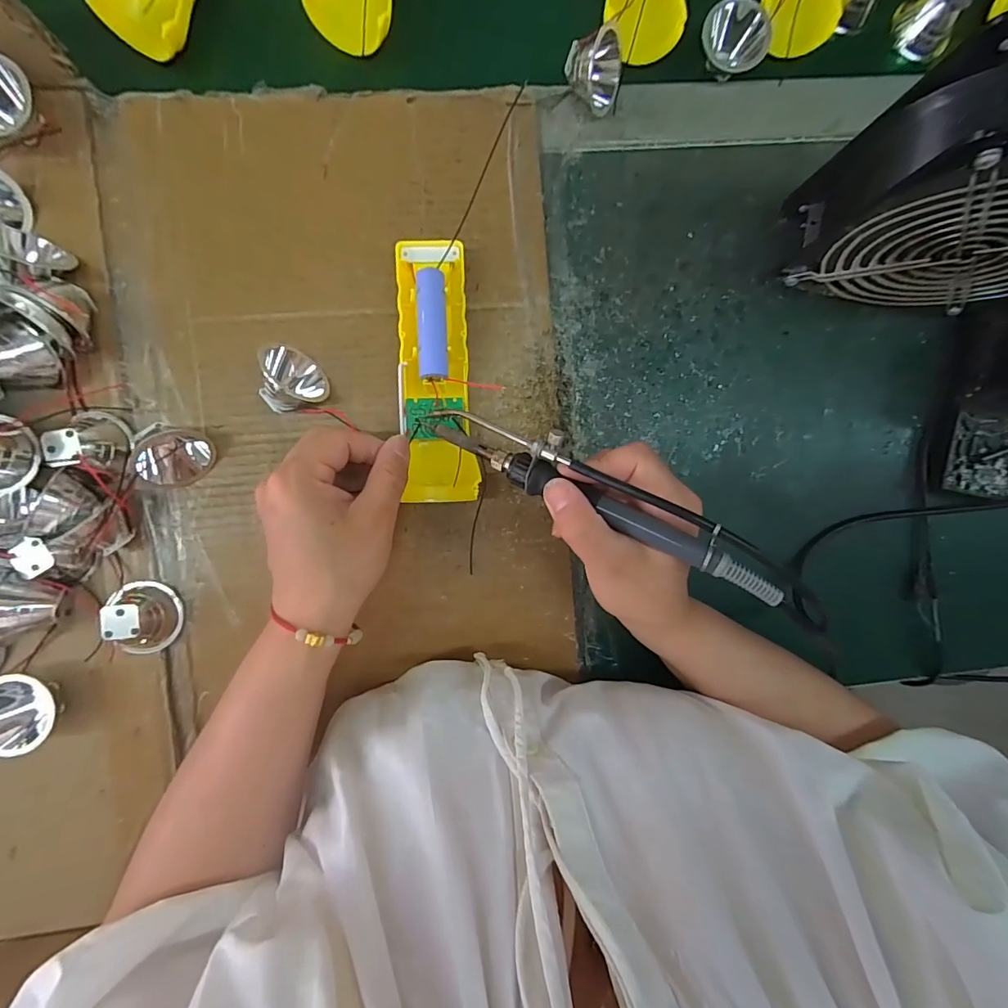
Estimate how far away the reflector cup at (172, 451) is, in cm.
28.5
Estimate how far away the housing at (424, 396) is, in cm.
29.4
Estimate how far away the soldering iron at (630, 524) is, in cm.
24.4
